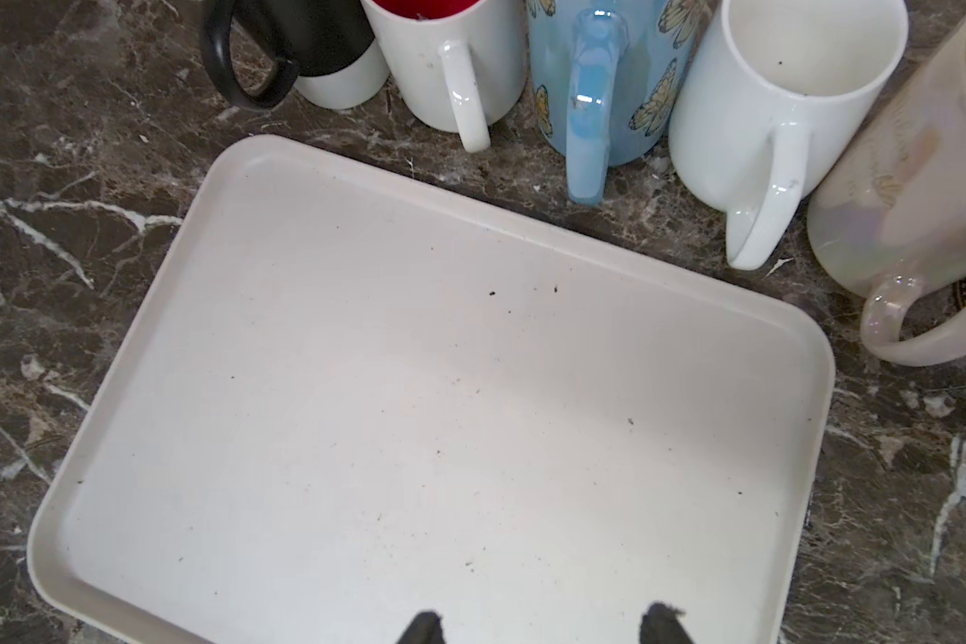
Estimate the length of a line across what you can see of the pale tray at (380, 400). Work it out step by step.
Real size ≈ 38.1 cm
Opposite edges: (104, 380), (785, 606)
Size in pixels = √((785 - 104)² + (606 - 380)²) = 718 px
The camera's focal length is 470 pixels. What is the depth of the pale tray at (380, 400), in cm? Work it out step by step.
Distance from the camera = focal length · real size / size in pixels = 470 · 38.1 / 718 = 24.9 cm
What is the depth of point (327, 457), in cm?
26.3
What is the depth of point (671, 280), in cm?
27.1
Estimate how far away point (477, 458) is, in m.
0.260
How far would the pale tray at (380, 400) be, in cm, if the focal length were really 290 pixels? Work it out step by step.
Distance from the camera = focal length · real size / size in pixels = 290 · 38.1 / 718 = 15.4 cm
